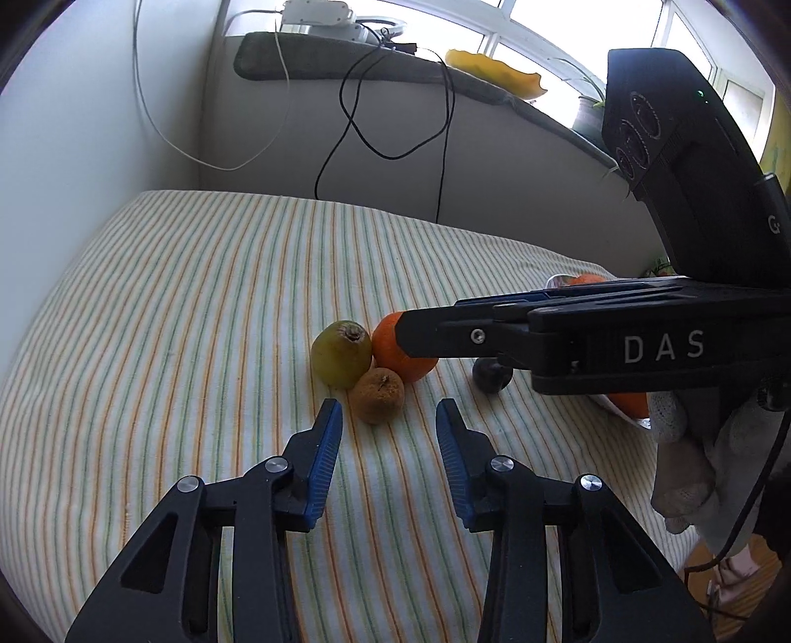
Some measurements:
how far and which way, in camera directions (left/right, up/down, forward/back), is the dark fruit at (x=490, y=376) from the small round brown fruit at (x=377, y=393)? 6.3 cm right, 0.1 cm up and 3.5 cm forward
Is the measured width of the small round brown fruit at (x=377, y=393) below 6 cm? yes
